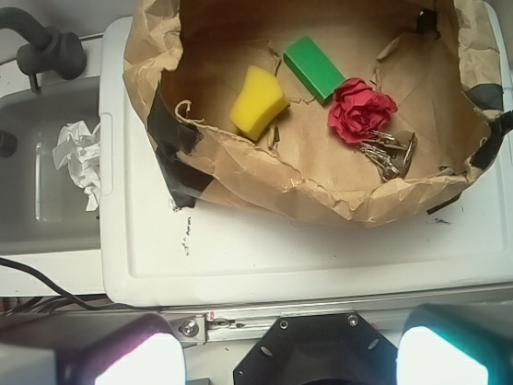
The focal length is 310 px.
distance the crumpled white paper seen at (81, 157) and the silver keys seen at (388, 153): That's roughly 0.321 m.
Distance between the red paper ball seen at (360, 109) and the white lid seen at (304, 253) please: Somewhere around 0.136 m.
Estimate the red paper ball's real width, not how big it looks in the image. Best guess: 0.051 m.
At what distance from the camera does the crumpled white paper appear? 0.321 m from the camera.
